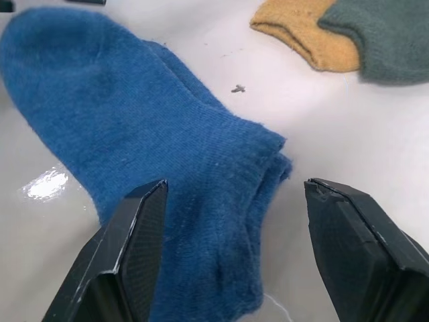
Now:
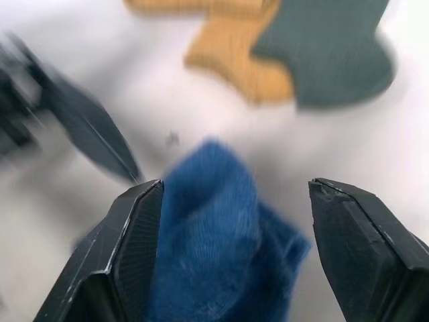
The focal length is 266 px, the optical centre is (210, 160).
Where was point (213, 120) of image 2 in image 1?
[277, 78]
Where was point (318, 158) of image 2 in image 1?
[381, 123]
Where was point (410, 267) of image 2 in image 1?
on the gripper
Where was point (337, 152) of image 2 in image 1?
[400, 120]
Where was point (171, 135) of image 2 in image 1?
[238, 88]
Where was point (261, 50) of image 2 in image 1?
[330, 17]
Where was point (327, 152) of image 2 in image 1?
[390, 119]
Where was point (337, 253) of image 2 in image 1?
on the gripper
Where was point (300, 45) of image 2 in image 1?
[371, 16]
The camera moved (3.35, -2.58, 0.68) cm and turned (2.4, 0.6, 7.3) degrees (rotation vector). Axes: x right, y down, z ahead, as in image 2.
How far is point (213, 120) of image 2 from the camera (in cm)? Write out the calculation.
Match in image 1: (277, 78)
Lens distortion: small
Corrected for the turn = (277, 78) rotated by (-2.4, -0.6, -7.3) degrees = (263, 83)
Parallax in x = 263 - 213 = 50 px
Pixels from centre = 263 - 210 = 53 px
Depth = (focal length · move right - pixels from centre · move ahead) / parallax = (266 · 3.35 - 53 · 0.68) / 50 = (891.1 - 36.04) / 50 = 855.06 / 50 = 17.1 cm
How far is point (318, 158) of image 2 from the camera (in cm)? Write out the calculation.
Match in image 1: (381, 123)
Lens distortion: small
Corrected for the turn = (381, 123) rotated by (-2.4, -0.6, -7.3) degrees = (371, 114)
Parallax in x = 371 - 318 = 53 px
Pixels from centre = 371 - 210 = 161 px
Depth = (focal length · move right - pixels from centre · move ahead) / parallax = (266 · 3.35 - 161 · 0.68) / 53 = (891.1 - 109.48) / 53 = 781.62 / 53 = 14.7 cm
